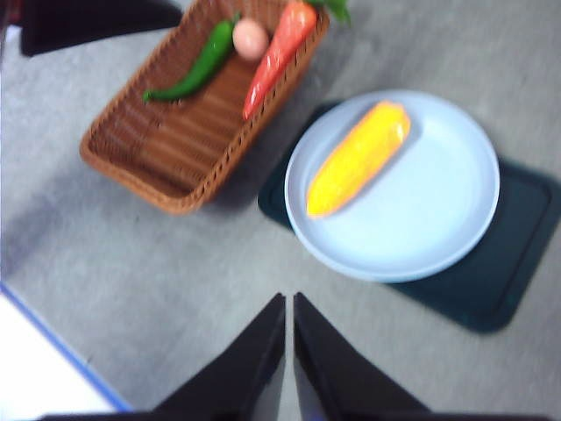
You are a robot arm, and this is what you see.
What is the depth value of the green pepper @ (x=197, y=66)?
about 51.0 centimeters
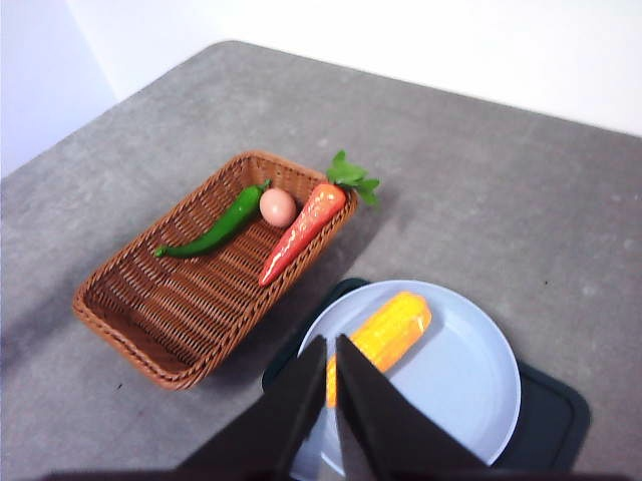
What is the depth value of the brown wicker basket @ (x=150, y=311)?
about 51.6 centimeters
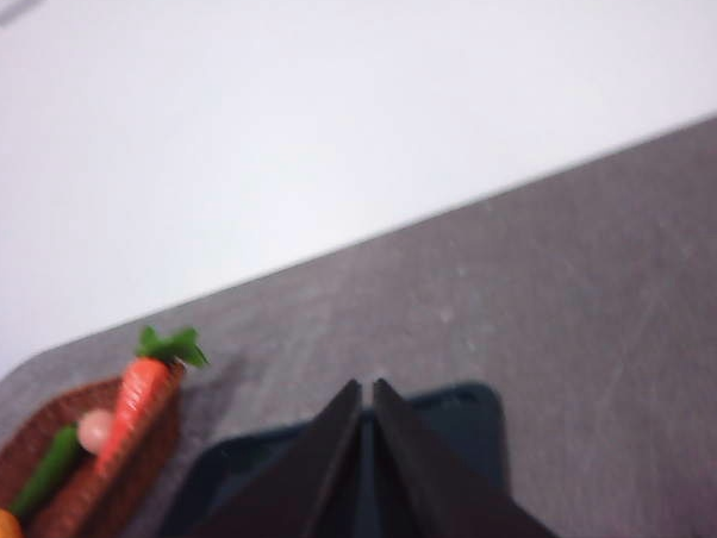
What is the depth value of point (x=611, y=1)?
about 61.2 centimeters
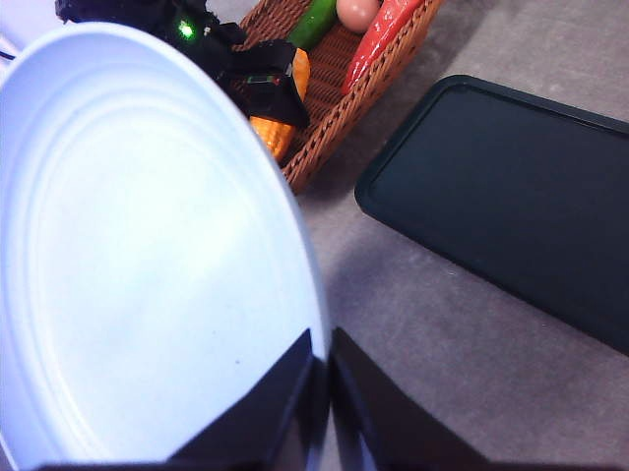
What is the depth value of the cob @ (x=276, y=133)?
about 39.0 centimeters
